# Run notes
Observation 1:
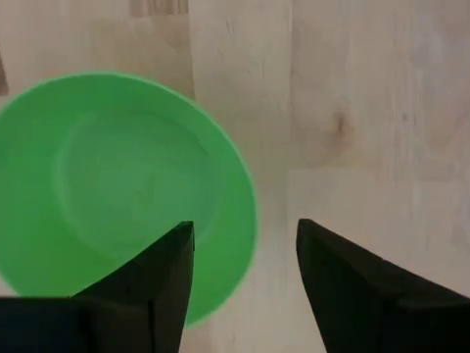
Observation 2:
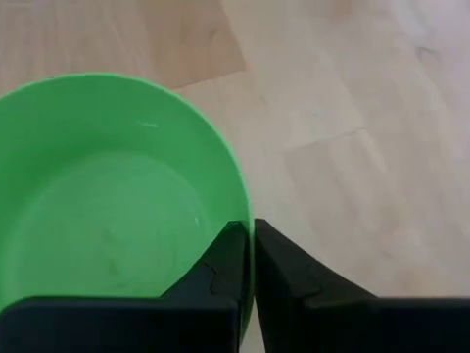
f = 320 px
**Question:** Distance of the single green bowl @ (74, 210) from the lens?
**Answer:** 13.6 centimetres.

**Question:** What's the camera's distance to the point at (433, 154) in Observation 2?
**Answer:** 22.2 centimetres.

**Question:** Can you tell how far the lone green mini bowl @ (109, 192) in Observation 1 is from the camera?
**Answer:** 16.1 centimetres.

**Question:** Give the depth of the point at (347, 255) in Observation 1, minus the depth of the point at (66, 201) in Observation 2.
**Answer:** -5.8 centimetres.

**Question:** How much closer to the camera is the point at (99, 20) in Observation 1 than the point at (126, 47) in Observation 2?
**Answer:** 8.6 centimetres.

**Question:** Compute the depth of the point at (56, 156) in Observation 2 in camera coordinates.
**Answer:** 13.2 centimetres.

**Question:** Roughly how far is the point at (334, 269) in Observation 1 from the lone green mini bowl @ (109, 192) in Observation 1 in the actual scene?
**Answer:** 12.2 centimetres.

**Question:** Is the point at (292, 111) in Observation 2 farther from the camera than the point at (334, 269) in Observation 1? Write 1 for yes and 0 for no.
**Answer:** 1

